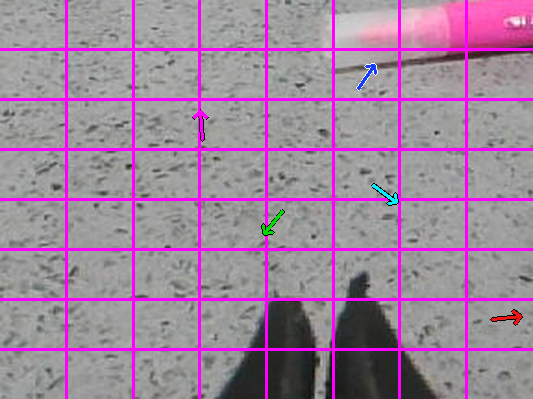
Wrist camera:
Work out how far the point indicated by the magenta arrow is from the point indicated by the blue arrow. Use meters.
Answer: 0.055 m.
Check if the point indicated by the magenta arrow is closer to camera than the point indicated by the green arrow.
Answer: No.
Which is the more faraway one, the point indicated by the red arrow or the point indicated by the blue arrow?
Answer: The point indicated by the blue arrow.
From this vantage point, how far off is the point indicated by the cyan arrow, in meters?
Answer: 0.211 m.
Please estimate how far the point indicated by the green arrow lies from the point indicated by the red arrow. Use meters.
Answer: 0.057 m.
